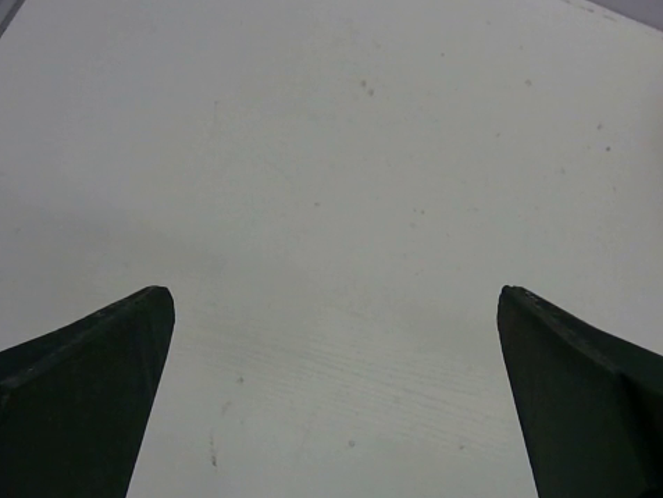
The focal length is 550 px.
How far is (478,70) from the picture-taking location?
53.7cm

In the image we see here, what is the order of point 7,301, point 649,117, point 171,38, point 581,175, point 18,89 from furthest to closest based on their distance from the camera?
point 649,117 → point 581,175 → point 171,38 → point 18,89 → point 7,301

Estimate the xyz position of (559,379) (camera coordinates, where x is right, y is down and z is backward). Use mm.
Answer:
(45, 26, -106)

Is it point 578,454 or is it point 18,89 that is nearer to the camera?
point 578,454

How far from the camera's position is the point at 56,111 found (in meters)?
0.426

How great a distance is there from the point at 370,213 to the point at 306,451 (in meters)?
0.192

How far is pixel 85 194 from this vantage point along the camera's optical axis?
16.12 inches

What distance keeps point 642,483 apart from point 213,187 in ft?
1.286

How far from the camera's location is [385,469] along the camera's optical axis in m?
0.387

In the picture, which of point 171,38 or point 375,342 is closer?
point 375,342

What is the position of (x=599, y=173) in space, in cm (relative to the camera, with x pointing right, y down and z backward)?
(26.7, -7.5, -52.6)

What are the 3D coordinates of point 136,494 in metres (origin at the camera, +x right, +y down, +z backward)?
(-0.123, 0.156, -0.350)

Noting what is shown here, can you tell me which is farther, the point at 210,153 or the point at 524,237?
the point at 524,237

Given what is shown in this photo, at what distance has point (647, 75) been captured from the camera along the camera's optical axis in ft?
1.931

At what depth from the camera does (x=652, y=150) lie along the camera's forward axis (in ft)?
1.817

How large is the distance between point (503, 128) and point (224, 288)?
0.307 meters

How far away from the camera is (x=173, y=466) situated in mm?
360

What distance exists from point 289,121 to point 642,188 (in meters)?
0.360

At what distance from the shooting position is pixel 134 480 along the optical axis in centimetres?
35.3

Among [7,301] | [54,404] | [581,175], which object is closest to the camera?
[54,404]

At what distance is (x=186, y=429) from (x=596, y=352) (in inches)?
12.89

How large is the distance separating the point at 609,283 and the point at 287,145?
31.5cm

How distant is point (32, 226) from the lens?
39.3 centimetres
